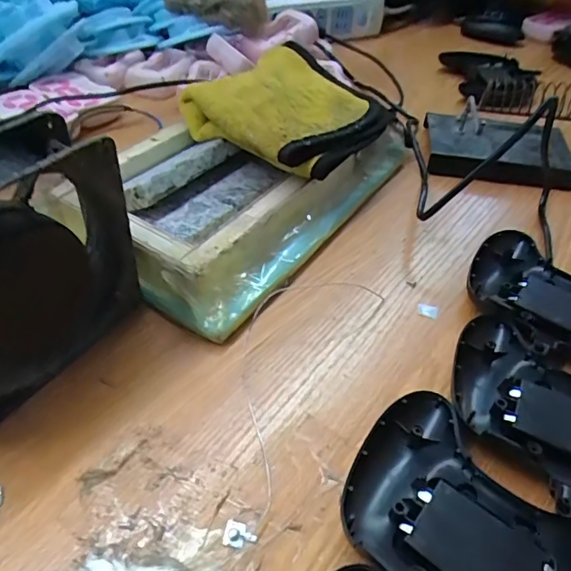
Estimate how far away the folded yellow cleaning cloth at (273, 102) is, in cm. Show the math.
Edge pixels: (189, 85), (321, 180)
True size ≈ 13.2 cm
Apparent size = sqrt((321 - 189)^2 + (180 - 85)^2) = 163 px
Focal length ≈ 500 px
Depth = focal length * true size / apparent size = 500 * 13.2 / 163 = 40.5 cm
